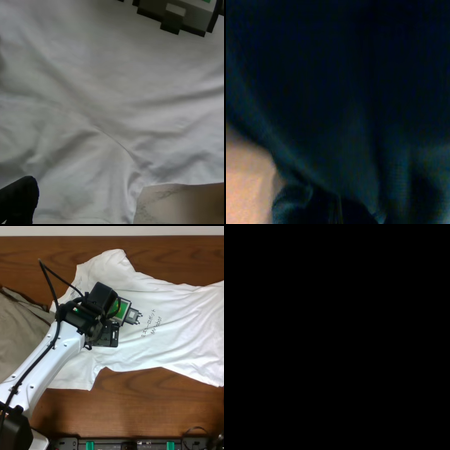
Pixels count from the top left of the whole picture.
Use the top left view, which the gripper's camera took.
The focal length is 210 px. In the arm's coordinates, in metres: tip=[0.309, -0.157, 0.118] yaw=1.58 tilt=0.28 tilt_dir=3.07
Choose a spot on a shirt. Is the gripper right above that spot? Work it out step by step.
Shirt: at (120, 95)
Where the gripper would land: (131, 124)
Gap right in the image ≈ -0.011 m
Gap up in the image ≈ 0.032 m
Image right, in the arm's axes = (cos(yaw), sin(yaw)) = (cos(1.58), sin(1.58)) = (-0.009, 1.000)
Image up, in the arm's axes = (-sin(yaw), cos(yaw)) = (-1.000, -0.009)
Move = gap right × image right + gap up × image up = -0.011 × (-0.009, 1.000) + 0.032 × (-1.000, -0.009) = (-0.032, -0.011) m
Goal = tip + move = (0.309, -0.157) + (-0.032, -0.011) = (0.277, -0.168) m
Distance to move = √((-0.032)² + (-0.011)²) = 0.034 m
Lined up (within 0.02 m)? 0.034 ≥ 0.02, so no
